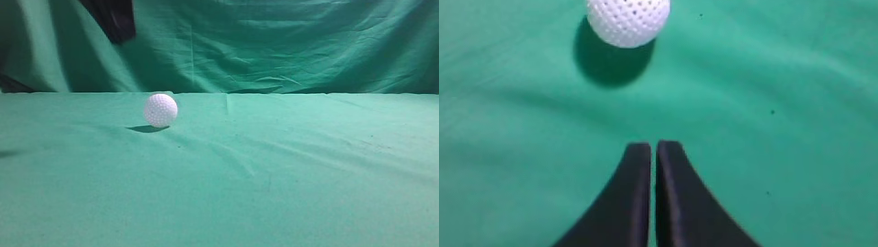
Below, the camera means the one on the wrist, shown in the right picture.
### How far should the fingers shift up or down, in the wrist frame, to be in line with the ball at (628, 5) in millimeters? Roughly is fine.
25 up

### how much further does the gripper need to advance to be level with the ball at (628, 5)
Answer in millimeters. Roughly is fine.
92

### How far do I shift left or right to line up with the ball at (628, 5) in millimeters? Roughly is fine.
12 to the left

